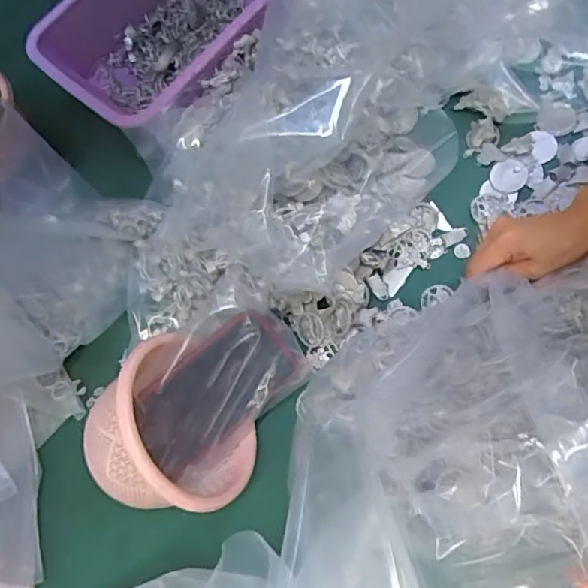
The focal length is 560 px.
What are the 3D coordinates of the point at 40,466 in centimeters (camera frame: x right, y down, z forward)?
(-24.6, 16.7, 57.7)

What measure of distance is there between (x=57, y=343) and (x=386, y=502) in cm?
37.7

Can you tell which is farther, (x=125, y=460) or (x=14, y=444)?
(x=14, y=444)

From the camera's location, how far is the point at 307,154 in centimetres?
56.8

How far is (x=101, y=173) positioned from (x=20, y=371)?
25.0 cm

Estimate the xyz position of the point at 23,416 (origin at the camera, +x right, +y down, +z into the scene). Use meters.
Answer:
(-0.255, 0.115, 0.562)

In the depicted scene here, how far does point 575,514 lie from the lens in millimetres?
363

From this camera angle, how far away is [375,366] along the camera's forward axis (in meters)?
0.523

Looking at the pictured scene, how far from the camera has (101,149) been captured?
67.6 cm

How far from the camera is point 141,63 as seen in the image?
28.88 inches

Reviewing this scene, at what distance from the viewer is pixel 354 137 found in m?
0.592

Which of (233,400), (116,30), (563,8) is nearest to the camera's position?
(233,400)

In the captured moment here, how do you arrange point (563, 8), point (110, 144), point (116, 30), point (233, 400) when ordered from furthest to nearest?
1. point (116, 30)
2. point (110, 144)
3. point (563, 8)
4. point (233, 400)

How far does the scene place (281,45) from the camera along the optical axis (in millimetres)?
593

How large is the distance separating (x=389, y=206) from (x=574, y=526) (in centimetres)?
32.2

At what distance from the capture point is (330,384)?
21.21 inches

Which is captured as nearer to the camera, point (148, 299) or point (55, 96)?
point (148, 299)

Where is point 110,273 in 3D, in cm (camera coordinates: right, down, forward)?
(-19.6, -2.3, 62.3)

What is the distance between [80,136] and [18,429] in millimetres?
340

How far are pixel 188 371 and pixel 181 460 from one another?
8.0 centimetres

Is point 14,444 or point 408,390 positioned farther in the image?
point 14,444

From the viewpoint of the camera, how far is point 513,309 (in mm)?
437

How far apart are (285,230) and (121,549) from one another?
0.342 m
